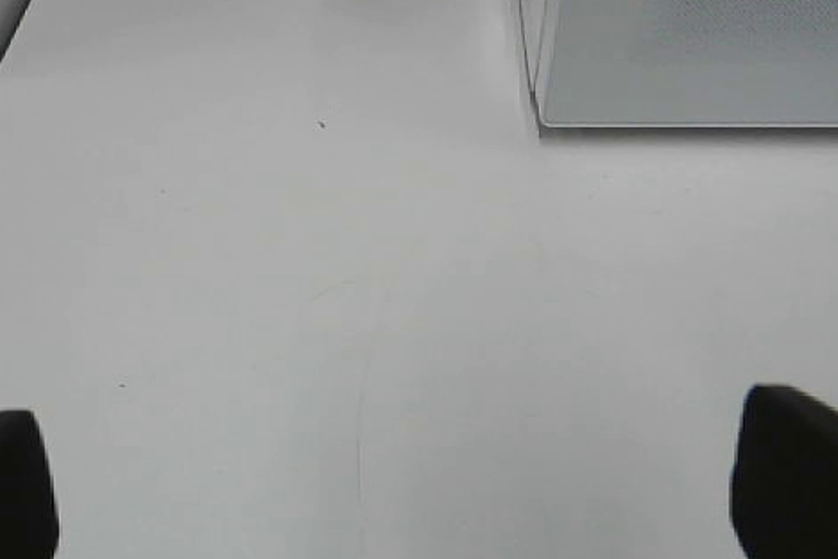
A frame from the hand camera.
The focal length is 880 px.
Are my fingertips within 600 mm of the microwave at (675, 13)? Yes.
